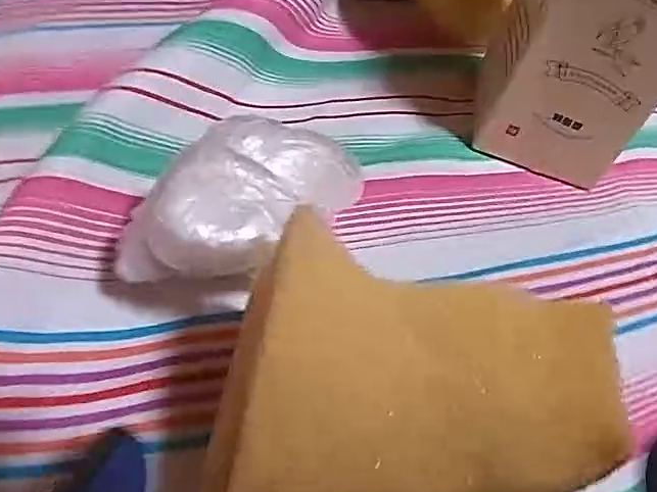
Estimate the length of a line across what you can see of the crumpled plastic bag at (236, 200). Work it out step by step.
Physical size ≈ 6.1 cm
Edges: (128, 284), (322, 134)
Size in the image = √((322 - 128)² + (284 - 134)²) = 245 px
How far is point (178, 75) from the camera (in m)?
0.174
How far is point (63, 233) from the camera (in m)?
0.138
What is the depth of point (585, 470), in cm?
11.2
